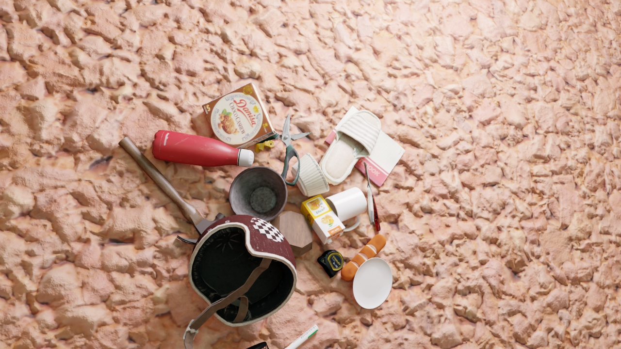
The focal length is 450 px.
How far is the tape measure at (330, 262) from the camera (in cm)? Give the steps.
Opposite edges: (324, 251), (339, 271)
True span ≈ 6.4 cm
Span in the image = √((339 − 324)² + (271 − 251)²) = 25 px
Depth = focal length × true span / span in the image = 450 × 6.4 / 25 = 115.2 cm
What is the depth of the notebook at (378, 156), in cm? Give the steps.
Opposite edges: (337, 123), (393, 169)
True span ≈ 21.0 cm
Span in the image = √((393 − 337)² + (169 − 123)²) = 72 px
Depth = focal length × true span / span in the image = 450 × 21.0 / 72 = 131.2 cm
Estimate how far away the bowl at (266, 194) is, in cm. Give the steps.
Opposite edges: (228, 194), (287, 194)
True span ≈ 14.7 cm
Span in the image = 287 − 228 = 59 px
Depth = focal length × true span / span in the image = 450 × 14.7 / 59 = 112.1 cm
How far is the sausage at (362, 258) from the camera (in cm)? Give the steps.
Opposite edges: (384, 236), (342, 279)
True span ≈ 15.9 cm
Span in the image = √((384 − 342)² + (279 − 236)²) = 60 px
Depth = focal length × true span / span in the image = 450 × 15.9 / 60 = 119.2 cm
